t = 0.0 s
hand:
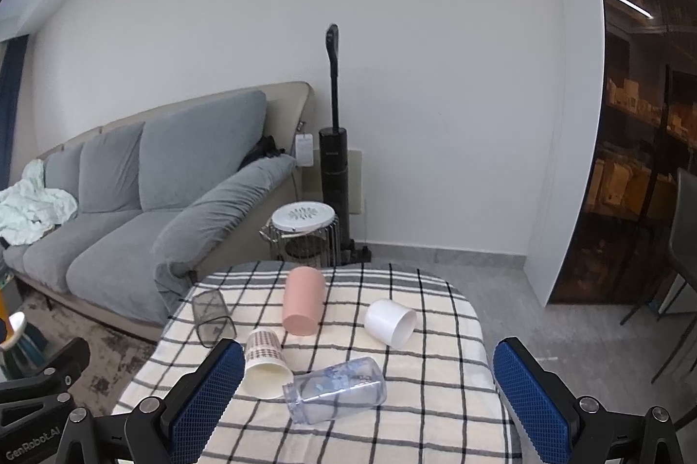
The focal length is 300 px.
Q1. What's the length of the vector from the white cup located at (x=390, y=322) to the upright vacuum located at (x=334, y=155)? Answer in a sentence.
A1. As the crow flies, the white cup located at (x=390, y=322) to the upright vacuum located at (x=334, y=155) is 85.8 cm.

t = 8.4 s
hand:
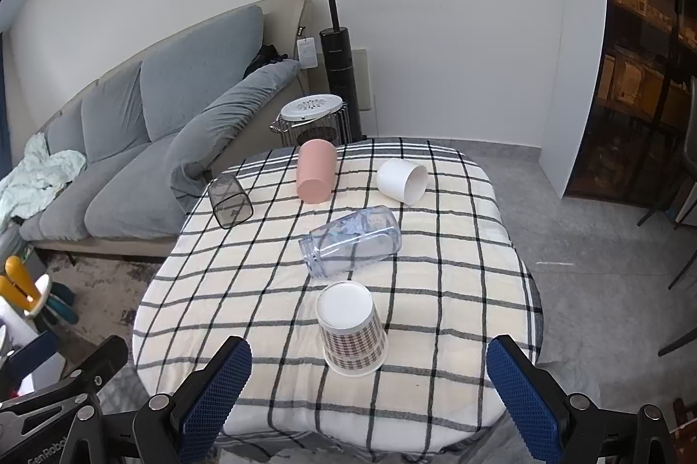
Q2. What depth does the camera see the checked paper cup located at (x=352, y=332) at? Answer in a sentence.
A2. The distance between the lens and the checked paper cup located at (x=352, y=332) is 25.5 cm.

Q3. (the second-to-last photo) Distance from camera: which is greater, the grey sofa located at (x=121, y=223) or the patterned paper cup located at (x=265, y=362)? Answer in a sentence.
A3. Comparing the grey sofa located at (x=121, y=223) with the patterned paper cup located at (x=265, y=362), the object at greater depth is the grey sofa.

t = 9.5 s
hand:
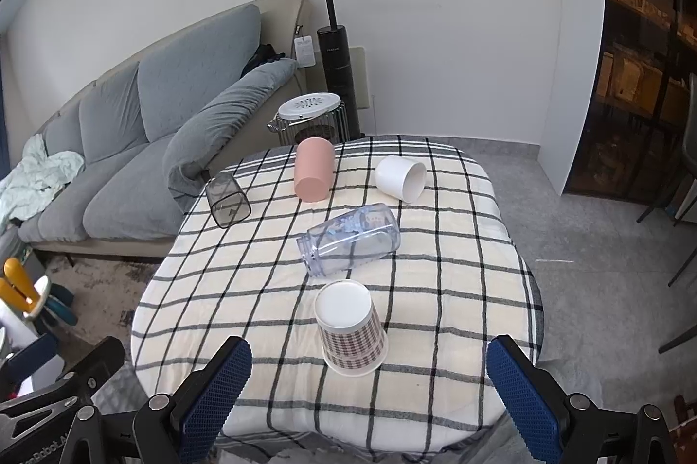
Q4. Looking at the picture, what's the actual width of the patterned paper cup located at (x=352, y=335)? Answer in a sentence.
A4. The physical width of the patterned paper cup located at (x=352, y=335) comes out to 5.8 cm.

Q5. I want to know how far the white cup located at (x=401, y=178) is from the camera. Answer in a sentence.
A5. Relative to the camera, the white cup located at (x=401, y=178) sits at a depth of 44.5 cm.

